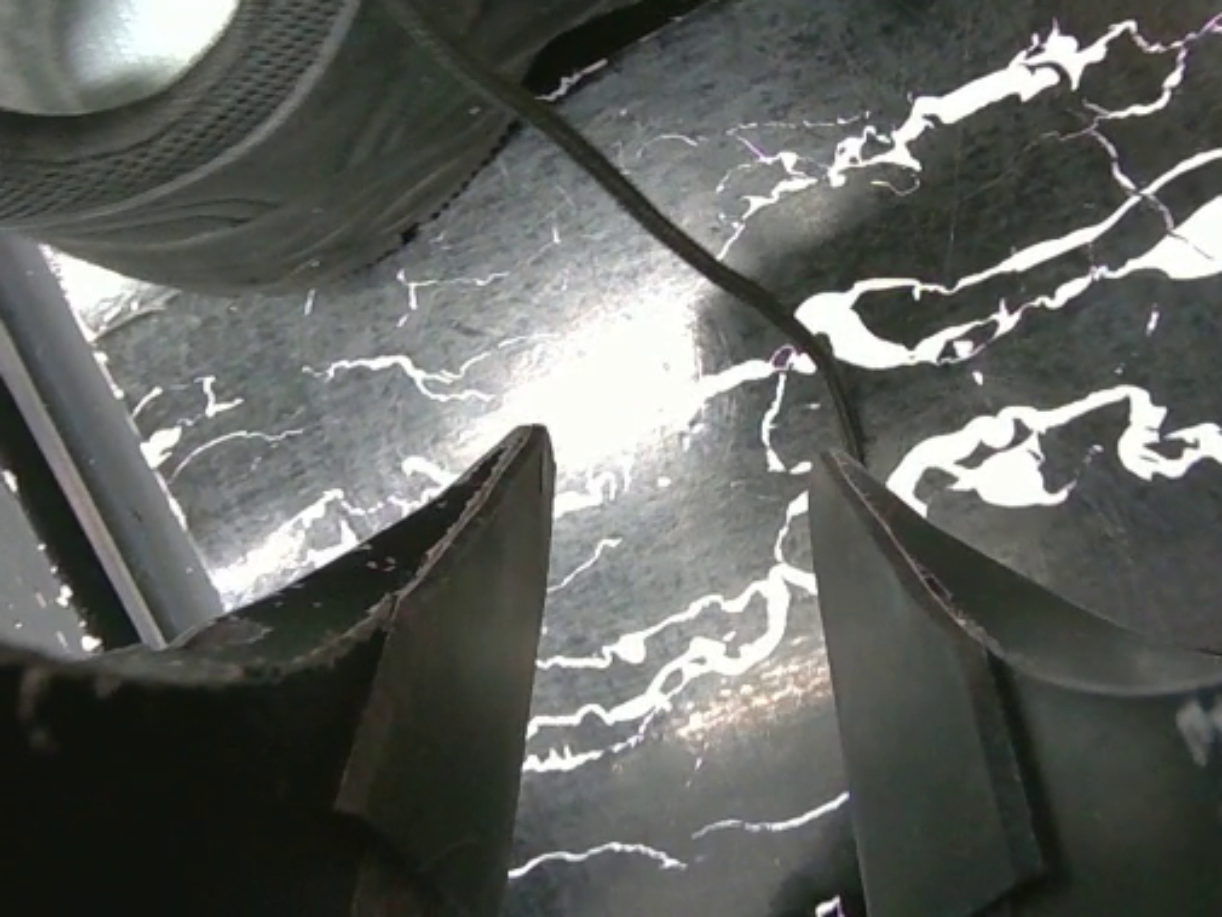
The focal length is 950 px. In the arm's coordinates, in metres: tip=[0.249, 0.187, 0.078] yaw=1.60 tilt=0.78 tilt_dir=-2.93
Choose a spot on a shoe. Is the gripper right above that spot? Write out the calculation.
Shoe: at (233, 124)
Where the gripper would land: (729, 398)
Gap right in the picture ≈ -0.060 m
Gap up in the picture ≈ 0.053 m
Picture right, in the arm's axes = (cos(yaw), sin(yaw)) = (cos(1.60), sin(1.60)) = (-0.029, 1.000)
Picture up, in the arm's axes = (-sin(yaw), cos(yaw)) = (-1.000, -0.029)
Move = gap right × picture right + gap up × picture up = -0.060 × (-0.029, 1.000) + 0.053 × (-1.000, -0.029) = (-0.051, -0.062) m
Target = tip + move = (0.249, 0.187) + (-0.051, -0.062) = (0.198, 0.125) m
Distance to move = √((-0.051)² + (-0.062)²) = 0.080 m
Lined up (within 0.02 m)? 0.080 ≥ 0.02, so no
